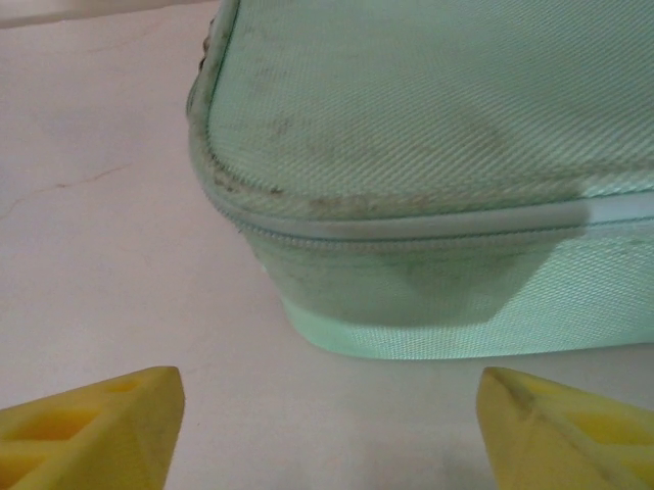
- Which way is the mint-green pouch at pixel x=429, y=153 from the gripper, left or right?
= right
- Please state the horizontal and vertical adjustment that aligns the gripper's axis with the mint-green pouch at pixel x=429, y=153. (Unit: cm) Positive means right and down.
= [2.2, -5.0]
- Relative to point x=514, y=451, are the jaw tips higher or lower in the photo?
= higher
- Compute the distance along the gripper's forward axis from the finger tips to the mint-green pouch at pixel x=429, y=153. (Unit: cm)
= 2.1
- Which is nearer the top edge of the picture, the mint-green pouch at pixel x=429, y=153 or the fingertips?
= the mint-green pouch at pixel x=429, y=153
